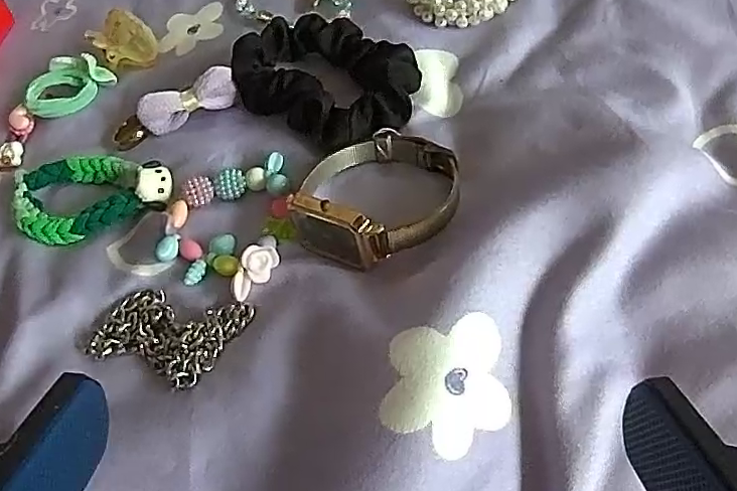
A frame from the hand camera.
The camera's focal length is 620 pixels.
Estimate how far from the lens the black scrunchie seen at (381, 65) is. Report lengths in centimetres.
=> About 25.6 centimetres.
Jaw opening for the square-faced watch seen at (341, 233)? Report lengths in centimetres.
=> I'd put it at 6.7 centimetres.
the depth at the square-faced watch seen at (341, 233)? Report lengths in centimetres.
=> Roughly 21.0 centimetres from the viewpoint.
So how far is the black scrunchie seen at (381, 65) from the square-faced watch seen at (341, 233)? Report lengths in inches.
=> Close to 3.3 inches.
